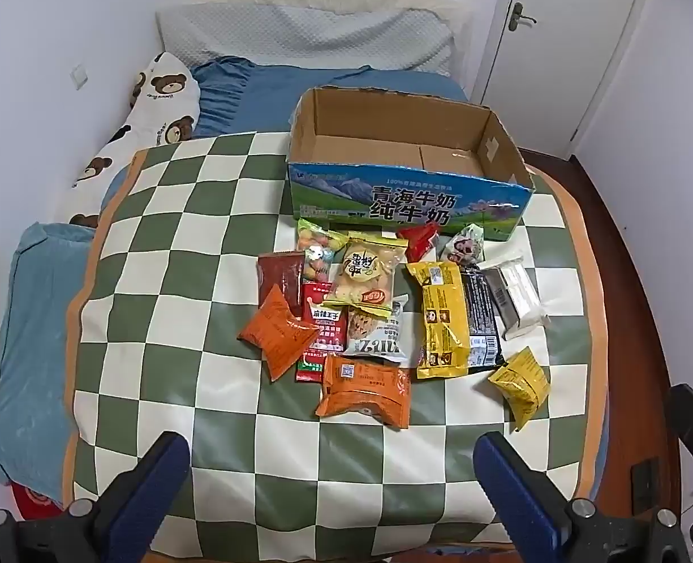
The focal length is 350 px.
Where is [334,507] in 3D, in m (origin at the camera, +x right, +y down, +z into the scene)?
(-0.010, 0.232, 0.302)

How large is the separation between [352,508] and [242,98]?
1.562m

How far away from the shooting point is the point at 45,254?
625mm

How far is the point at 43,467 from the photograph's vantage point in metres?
0.371

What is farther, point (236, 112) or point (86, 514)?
point (236, 112)

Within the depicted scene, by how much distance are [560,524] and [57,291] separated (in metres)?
0.890

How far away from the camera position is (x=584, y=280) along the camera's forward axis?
1.320ft

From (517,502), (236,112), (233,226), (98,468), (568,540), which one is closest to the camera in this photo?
(568,540)

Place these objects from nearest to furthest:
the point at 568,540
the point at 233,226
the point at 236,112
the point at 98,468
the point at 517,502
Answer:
the point at 568,540, the point at 517,502, the point at 98,468, the point at 233,226, the point at 236,112

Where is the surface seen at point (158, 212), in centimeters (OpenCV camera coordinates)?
(-26.1, -10.5, 43.0)

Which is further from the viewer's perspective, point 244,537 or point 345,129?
point 345,129

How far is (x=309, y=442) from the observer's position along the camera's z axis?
32.7 centimetres

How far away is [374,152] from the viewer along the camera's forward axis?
0.544m

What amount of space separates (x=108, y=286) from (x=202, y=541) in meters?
0.336

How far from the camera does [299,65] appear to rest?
1568 millimetres

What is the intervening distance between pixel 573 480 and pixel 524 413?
0.420ft

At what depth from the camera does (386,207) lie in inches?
16.42

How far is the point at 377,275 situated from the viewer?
39.1cm

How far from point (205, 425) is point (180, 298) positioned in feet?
0.499

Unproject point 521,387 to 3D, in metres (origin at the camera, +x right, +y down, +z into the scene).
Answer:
(0.187, 0.105, 0.320)

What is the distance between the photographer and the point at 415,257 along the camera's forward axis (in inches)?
16.36

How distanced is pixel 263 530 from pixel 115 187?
0.639m

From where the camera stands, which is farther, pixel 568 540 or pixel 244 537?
pixel 244 537
